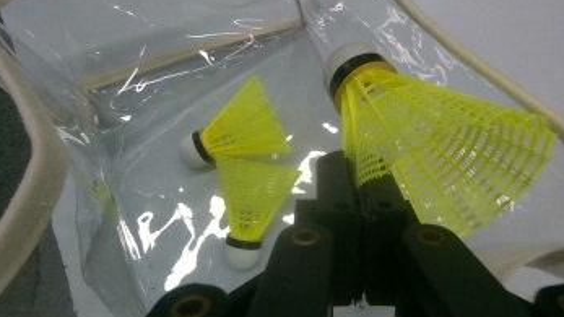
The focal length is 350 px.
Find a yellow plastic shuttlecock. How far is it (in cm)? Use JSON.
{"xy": [242, 134], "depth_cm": 26.6}
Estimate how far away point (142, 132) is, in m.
0.280
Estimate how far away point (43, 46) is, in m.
0.283
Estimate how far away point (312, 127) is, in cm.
31.0
